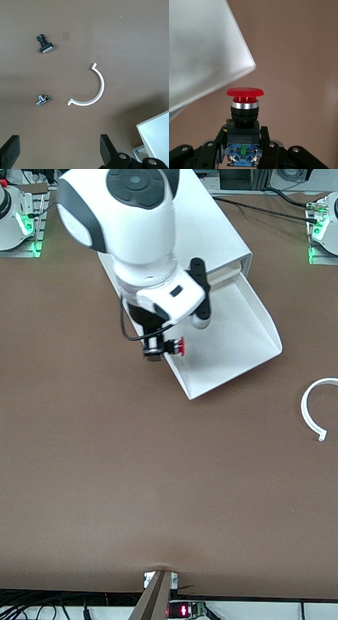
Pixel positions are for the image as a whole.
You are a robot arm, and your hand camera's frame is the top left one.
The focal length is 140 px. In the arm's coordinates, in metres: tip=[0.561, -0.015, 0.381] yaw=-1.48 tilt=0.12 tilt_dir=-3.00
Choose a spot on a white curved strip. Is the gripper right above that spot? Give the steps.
White curved strip: pixel (100, 92)
Where the gripper would land: (66, 81)
Error right in the picture ≈ 0.137 m
Error up in the picture ≈ -0.045 m
Picture right, in the arm's axes = (cos(yaw), sin(yaw)) = (cos(-1.48), sin(-1.48)) = (0.091, -0.996)
Picture up, in the arm's axes = (-sin(yaw), cos(yaw)) = (0.996, 0.091)
Move = error right × picture right + error up × picture up = 0.137 × (0.091, -0.996) + (-0.045) × (0.996, 0.091) = (-0.032, -0.141) m
Target = tip + move = (0.561, -0.015) + (-0.032, -0.141) = (0.529, -0.156) m
Length of the move = √((-0.032)² + (-0.141)²) = 0.145 m
Lined up (within 0.02 m)? 0.145 ≥ 0.02, so no
